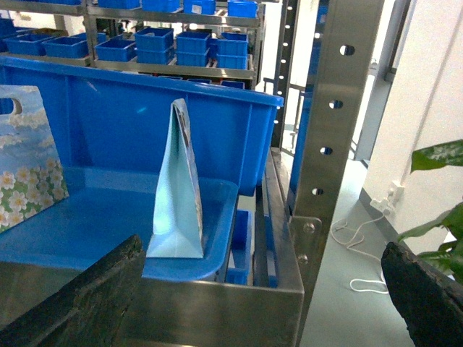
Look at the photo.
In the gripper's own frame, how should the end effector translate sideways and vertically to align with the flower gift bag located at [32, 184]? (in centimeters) 26.9 centimeters left / 11.8 centimeters down
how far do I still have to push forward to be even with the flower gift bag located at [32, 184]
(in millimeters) roughly 227 millimeters
